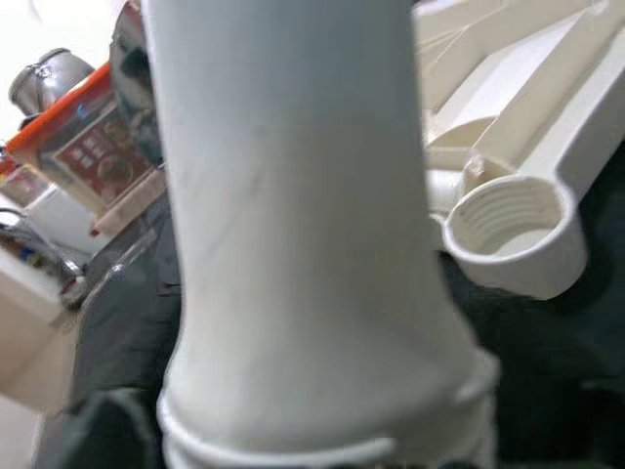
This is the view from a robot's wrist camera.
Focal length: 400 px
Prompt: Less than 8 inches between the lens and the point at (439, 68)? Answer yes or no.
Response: no

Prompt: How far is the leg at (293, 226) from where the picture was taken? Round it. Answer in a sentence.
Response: The camera is separated from the leg at (293, 226) by 2 inches.

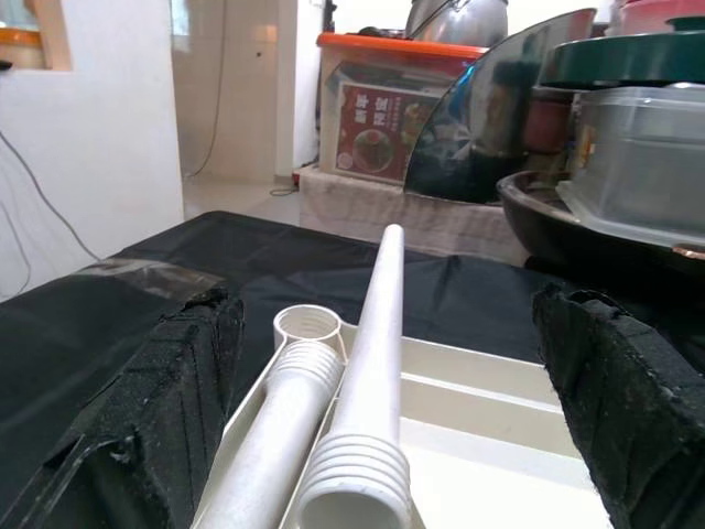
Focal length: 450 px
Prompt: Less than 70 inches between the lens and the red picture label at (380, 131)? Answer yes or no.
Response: yes

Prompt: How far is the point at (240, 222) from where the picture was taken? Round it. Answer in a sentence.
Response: The camera is separated from the point at (240, 222) by 26 inches.

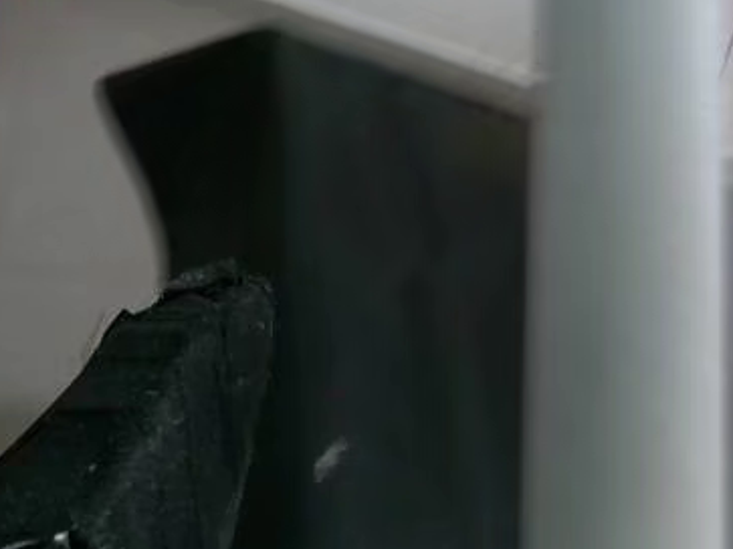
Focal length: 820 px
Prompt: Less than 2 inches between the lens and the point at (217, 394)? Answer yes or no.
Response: no

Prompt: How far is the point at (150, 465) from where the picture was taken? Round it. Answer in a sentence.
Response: The camera is separated from the point at (150, 465) by 3 inches.

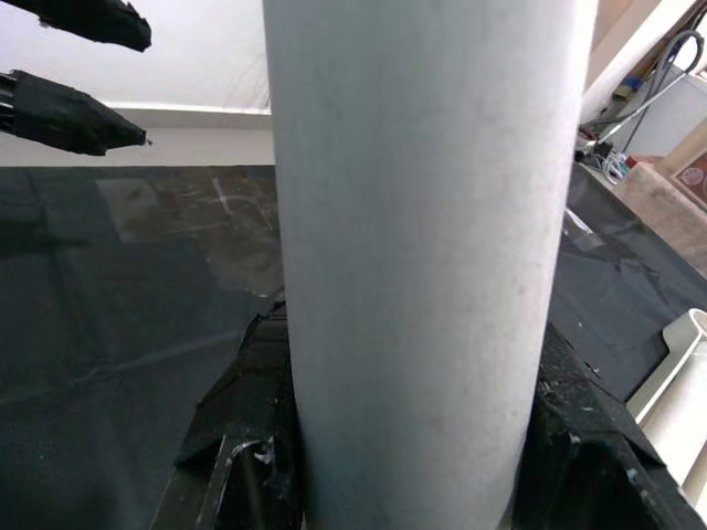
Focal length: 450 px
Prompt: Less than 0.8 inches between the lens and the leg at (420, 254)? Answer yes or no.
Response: no

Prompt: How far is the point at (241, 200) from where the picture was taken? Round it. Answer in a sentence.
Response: The camera is separated from the point at (241, 200) by 14 inches.

